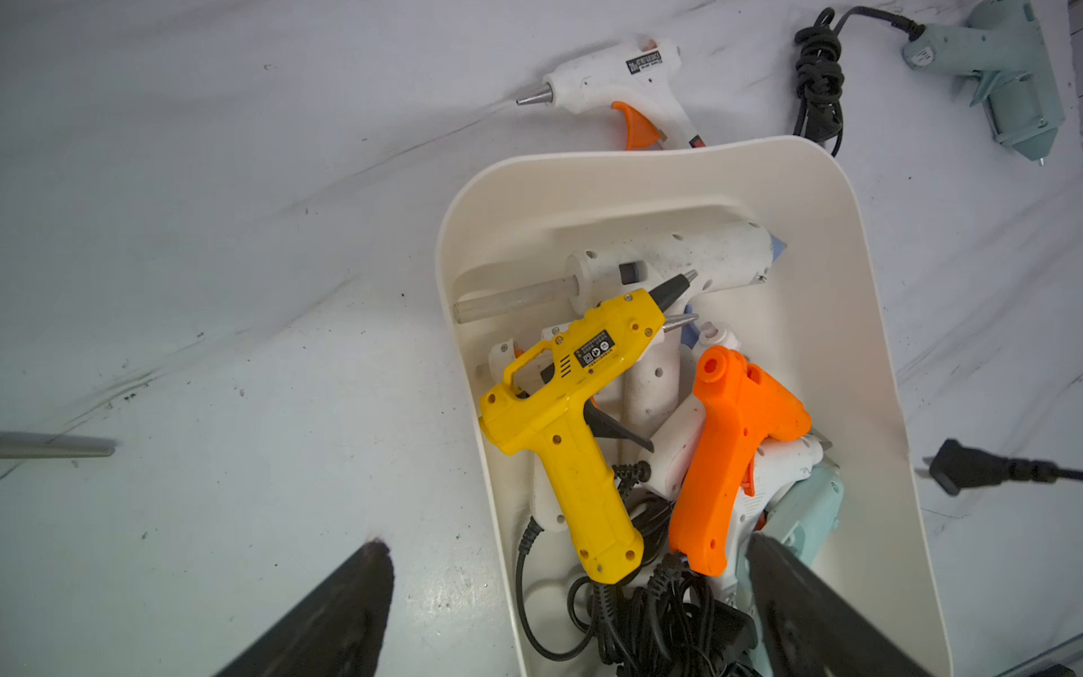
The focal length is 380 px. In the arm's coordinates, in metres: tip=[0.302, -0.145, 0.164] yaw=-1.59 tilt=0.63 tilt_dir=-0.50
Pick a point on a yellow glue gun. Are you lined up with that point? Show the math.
Yellow glue gun: pixel (539, 424)
Going straight down, the gripper lands at: (481, 445)
Gap right in the image ≈ 0.021 m
Gap up in the image ≈ 0.017 m
Image right, in the arm's axes = (cos(yaw), sin(yaw)) = (cos(-1.59), sin(-1.59)) = (-0.019, -1.000)
Image up, in the arm's axes = (-sin(yaw), cos(yaw)) = (1.000, -0.019)
Move = gap right × image right + gap up × image up = 0.021 × (-0.019, -1.000) + 0.017 × (1.000, -0.019) = (0.017, -0.021) m
Goal = tip + move = (0.302, -0.145) + (0.017, -0.021) = (0.319, -0.166) m
Length of the move = √(0.017² + (-0.021)²) = 0.027 m
Lined up (within 0.02 m)? 0.027 ≥ 0.02, so no
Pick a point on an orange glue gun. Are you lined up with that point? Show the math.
Orange glue gun: pixel (753, 410)
Going straight down, the gripper lands at: (481, 445)
Gap right in the image ≈ 0.139 m
Gap up in the image ≈ 0.022 m
Image right, in the arm's axes = (cos(yaw), sin(yaw)) = (cos(-1.59), sin(-1.59)) = (-0.019, -1.000)
Image up, in the arm's axes = (-sin(yaw), cos(yaw)) = (1.000, -0.019)
Move = gap right × image right + gap up × image up = 0.139 × (-0.019, -1.000) + 0.022 × (1.000, -0.019) = (0.019, -0.139) m
Goal = tip + move = (0.302, -0.145) + (0.019, -0.139) = (0.321, -0.284) m
Length of the move = √(0.019² + (-0.139)²) = 0.140 m
Lined up (within 0.02 m)? 0.140 ≥ 0.02, so no
